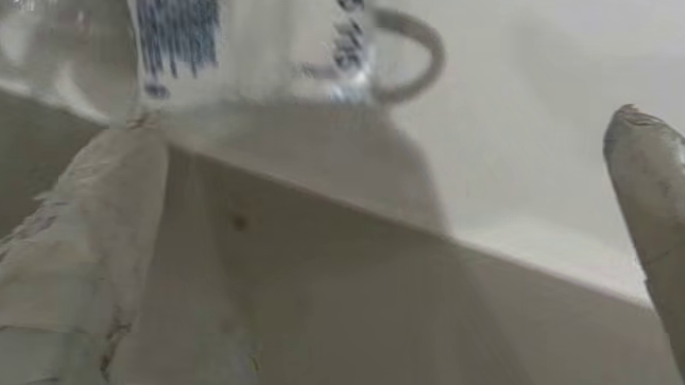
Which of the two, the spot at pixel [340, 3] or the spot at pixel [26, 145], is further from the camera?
That would be the spot at pixel [26, 145].

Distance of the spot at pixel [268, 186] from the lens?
That's 338 millimetres.

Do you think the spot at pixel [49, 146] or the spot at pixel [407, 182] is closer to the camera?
It's the spot at pixel [49, 146].

